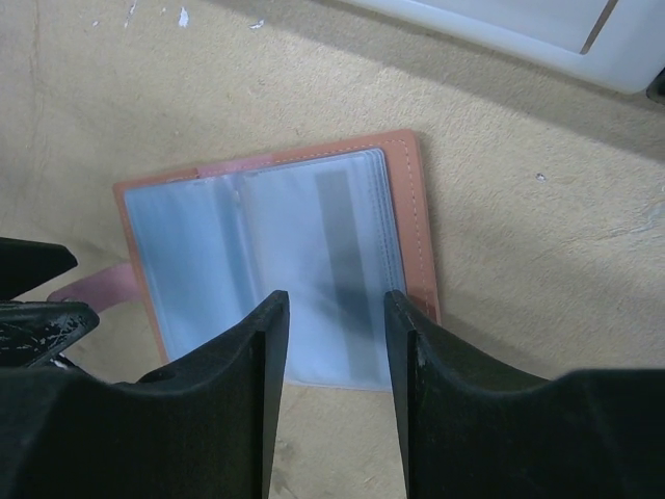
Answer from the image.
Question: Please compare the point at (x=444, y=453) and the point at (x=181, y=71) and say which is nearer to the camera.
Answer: point at (x=444, y=453)

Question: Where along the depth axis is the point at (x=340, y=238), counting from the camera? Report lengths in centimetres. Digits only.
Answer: 15.3

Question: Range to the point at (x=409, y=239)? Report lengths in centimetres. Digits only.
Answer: 14.6

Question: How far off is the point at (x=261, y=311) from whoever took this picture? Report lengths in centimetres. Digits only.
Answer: 12.0

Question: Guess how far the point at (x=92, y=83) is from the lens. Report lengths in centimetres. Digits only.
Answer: 19.7

